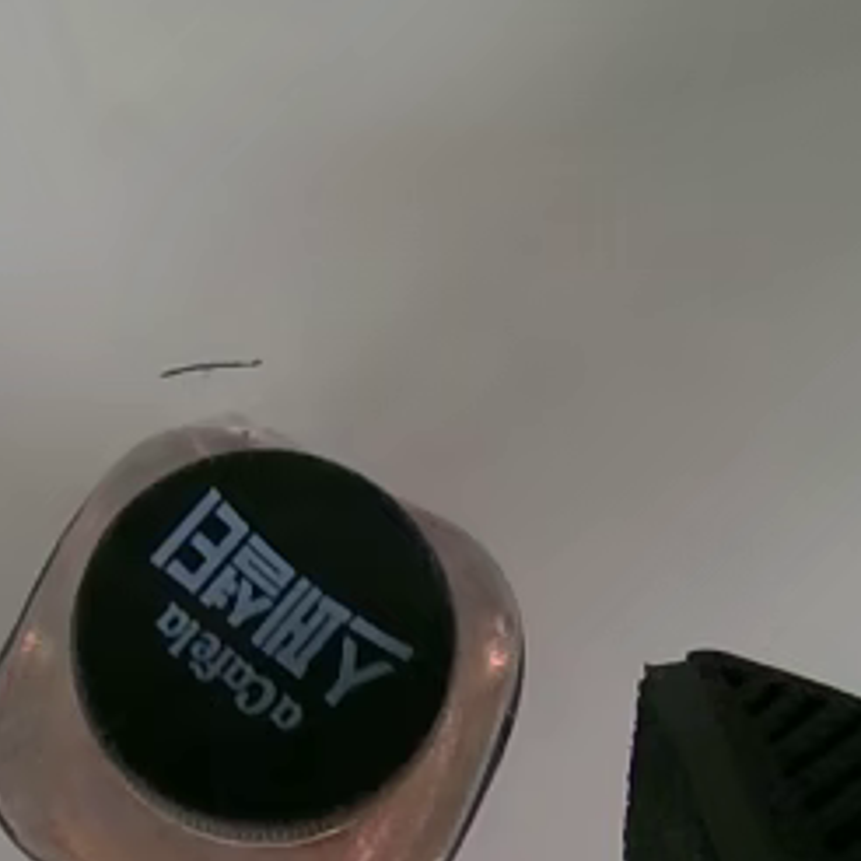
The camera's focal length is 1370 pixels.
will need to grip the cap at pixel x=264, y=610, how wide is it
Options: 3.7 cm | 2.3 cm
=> 3.7 cm
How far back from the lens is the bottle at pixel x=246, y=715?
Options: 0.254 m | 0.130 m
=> 0.130 m
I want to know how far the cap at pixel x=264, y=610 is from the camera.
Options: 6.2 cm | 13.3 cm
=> 13.3 cm
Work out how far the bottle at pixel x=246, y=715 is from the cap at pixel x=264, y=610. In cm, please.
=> 1.0 cm
